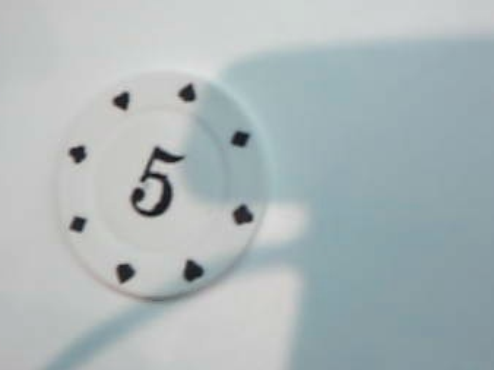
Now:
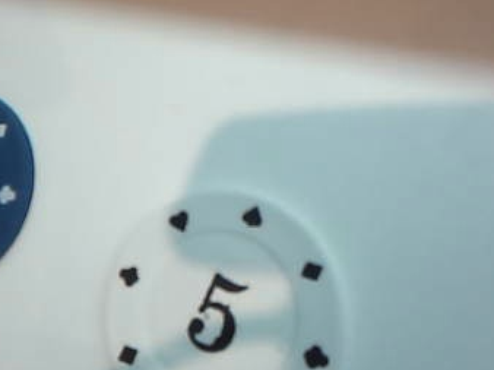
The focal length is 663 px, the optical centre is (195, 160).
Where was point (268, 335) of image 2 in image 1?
[201, 199]
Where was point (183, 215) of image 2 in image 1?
[125, 96]
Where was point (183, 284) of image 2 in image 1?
[126, 158]
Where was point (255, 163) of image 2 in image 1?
[187, 43]
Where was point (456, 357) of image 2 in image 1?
[366, 204]
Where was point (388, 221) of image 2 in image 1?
[306, 87]
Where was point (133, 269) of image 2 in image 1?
[81, 148]
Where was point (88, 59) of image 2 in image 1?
out of view
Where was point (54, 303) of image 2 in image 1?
[12, 184]
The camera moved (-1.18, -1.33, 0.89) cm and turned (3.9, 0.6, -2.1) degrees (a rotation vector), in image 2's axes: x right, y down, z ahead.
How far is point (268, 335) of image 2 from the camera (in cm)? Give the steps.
Match in image 1: (201, 199)
Lens distortion: small
Corrected for the turn = (201, 199) rotated by (-3.9, -0.6, 2.1) degrees = (192, 245)
Disparity in y = 245 - 335 = -90 px
Pixels from centre = 245 - 160 = 85 px
Depth = (focal length * move down - pixels from centre * move ahead) / disparity = (663 * (-1.33) - 85 * 0.89) / (-90) = (-881.79 - 75.65) / (-90) = -957.44 / (-90) = 10.6 cm
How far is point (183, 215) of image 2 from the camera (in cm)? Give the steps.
Match in image 1: (125, 96)
Lens distortion: small
Corrected for the turn = (125, 96) rotated by (-3.9, -0.6, 2.1) degrees = (120, 139)
Disparity in y = 139 - 215 = -76 px
Pixels from centre = 139 - 160 = -21 px
Depth = (focal length * move down - pixels from centre * move ahead) / disparity = (663 * (-1.33) - (-21) * 0.89) / (-76) = (-881.79 - (-18.69)) / (-76) = -863.1 / (-76) = 11.4 cm
